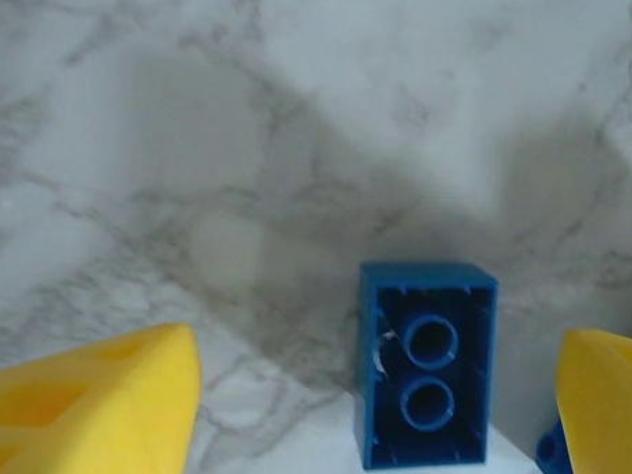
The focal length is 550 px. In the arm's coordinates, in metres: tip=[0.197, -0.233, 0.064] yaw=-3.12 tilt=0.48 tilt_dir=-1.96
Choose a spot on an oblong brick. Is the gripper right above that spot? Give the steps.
Oblong brick: pixel (427, 364)
Where the gripper would land: (338, 277)
Gap right in the picture ≈ 0.019 m
Gap up in the picture ≈ -0.015 m
Picture right, in the arm's axes = (cos(yaw), sin(yaw)) = (cos(-3.12), sin(-3.12)) = (-1.000, -0.022)
Picture up, in the arm's axes = (-sin(yaw), cos(yaw)) = (0.022, -1.000)
Move = gap right · picture right + gap up · picture up = 0.019 · (-1.000, -0.022) + (-0.015) · (0.022, -1.000) = (-0.019, 0.015) m
New position = tip + move = (0.197, -0.233) + (-0.019, 0.015) = (0.178, -0.218) m
Distance to move = √((-0.019)² + 0.015²) = 0.024 m
Lined up (within 0.02 m)? 0.024 ≥ 0.02, so no
